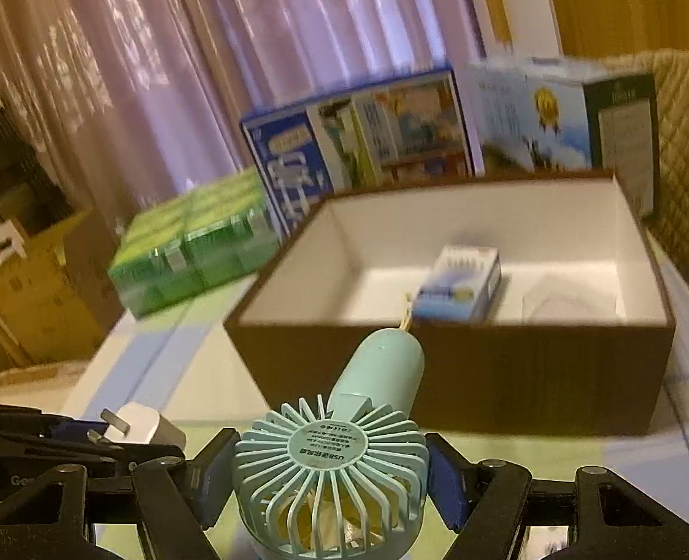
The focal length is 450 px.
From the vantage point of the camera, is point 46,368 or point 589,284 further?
point 46,368

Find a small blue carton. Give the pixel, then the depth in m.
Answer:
(461, 284), 0.451 m

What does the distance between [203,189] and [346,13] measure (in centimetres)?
87.5

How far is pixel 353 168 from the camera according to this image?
587mm

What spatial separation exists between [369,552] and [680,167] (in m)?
0.748

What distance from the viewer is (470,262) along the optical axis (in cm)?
47.8

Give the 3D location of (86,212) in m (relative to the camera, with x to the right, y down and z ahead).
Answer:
(-0.776, -0.223, 1.232)

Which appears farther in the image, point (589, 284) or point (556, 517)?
point (589, 284)

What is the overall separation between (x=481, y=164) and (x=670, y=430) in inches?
20.96

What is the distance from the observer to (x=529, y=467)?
307 millimetres

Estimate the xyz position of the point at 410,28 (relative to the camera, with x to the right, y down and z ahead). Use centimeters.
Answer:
(21.0, -79.8, 128.7)

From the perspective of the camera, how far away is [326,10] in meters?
1.292

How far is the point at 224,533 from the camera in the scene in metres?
0.329

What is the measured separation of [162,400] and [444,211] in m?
0.393

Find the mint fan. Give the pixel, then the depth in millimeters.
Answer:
[332, 477], 108 millimeters

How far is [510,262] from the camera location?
517 millimetres

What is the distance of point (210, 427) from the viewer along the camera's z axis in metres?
0.442

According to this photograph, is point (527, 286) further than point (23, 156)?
No

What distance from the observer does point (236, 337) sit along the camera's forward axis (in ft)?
1.218
